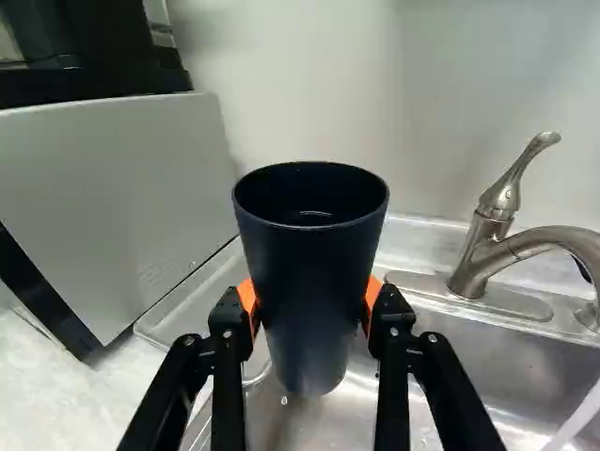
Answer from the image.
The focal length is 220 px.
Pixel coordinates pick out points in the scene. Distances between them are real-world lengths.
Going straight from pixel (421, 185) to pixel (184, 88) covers 468 mm.
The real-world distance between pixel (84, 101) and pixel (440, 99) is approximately 484 mm.
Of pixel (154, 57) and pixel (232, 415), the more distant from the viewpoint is pixel (154, 57).
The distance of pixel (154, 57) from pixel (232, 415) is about 470 mm.
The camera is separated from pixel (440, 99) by 361 mm.
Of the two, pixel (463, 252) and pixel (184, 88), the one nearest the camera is pixel (463, 252).
